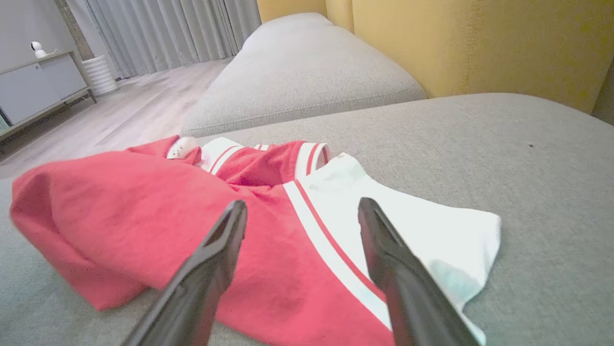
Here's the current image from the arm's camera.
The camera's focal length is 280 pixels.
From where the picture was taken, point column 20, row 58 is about 219.2 centimetres away.
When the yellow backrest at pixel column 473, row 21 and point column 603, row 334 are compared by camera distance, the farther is the yellow backrest at pixel column 473, row 21.
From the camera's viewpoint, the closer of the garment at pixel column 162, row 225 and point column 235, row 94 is the garment at pixel column 162, row 225.
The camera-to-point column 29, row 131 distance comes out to 219.4 centimetres.
